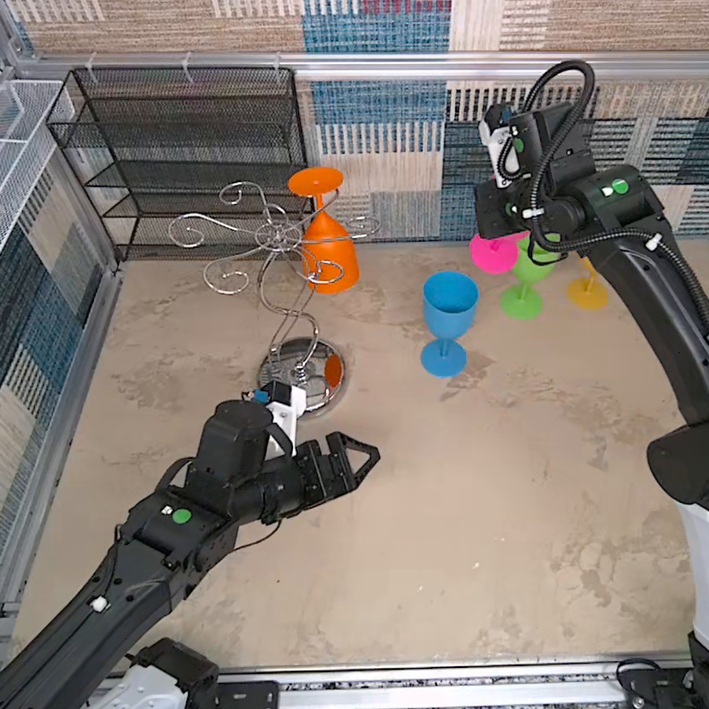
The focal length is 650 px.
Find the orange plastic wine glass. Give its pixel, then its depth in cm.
(331, 260), 93.6 cm
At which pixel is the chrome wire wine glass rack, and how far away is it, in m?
(281, 243), 0.797 m
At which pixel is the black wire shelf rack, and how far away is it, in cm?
(172, 162), 112.2 cm
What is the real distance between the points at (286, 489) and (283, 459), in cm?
3.9
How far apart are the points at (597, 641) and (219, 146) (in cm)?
93.2
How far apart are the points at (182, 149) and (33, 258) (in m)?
0.29
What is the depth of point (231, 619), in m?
0.82
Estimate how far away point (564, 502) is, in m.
0.92
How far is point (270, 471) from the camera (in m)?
0.67
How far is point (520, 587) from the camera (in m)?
0.84
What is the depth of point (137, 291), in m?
1.19
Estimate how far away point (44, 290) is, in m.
1.05
